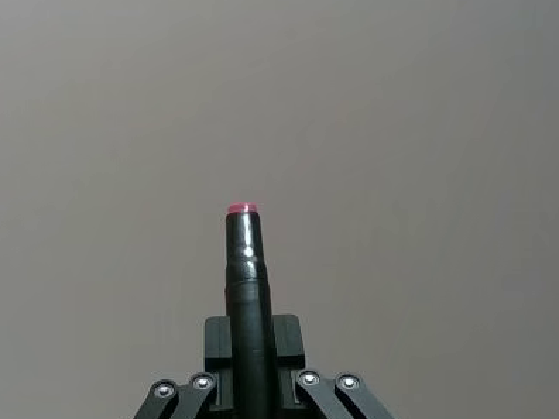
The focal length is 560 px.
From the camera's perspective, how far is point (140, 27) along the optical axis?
35.7 cm

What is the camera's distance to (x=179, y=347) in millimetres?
347

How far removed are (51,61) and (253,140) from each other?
0.168 metres

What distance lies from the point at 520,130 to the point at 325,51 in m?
0.112

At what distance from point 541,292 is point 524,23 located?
0.443 feet

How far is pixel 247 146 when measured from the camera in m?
0.334

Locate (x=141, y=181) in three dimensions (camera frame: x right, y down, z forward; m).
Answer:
(-0.090, -0.018, 0.357)

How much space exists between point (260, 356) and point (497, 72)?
0.214 metres

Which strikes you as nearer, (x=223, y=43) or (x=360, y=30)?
(x=360, y=30)

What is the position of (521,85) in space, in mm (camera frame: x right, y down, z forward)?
(122, -63, 286)

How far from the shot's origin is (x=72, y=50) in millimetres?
375

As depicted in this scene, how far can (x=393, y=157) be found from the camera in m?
0.307

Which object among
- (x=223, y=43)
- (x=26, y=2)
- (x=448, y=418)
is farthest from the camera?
(x=26, y=2)

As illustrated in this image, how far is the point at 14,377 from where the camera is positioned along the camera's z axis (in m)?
0.389

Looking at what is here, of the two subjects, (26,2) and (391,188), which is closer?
(391,188)

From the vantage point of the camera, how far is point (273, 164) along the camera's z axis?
32.9 cm

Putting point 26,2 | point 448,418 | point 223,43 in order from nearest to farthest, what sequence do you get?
point 448,418 → point 223,43 → point 26,2

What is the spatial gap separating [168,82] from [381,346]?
20.4 cm

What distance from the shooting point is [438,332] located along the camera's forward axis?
29.9cm

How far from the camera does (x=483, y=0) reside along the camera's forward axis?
0.291 m

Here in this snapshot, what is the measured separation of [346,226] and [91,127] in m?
0.187

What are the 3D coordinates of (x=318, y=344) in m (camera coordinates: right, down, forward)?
(0.021, 0.075, 0.319)

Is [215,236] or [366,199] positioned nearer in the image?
[366,199]
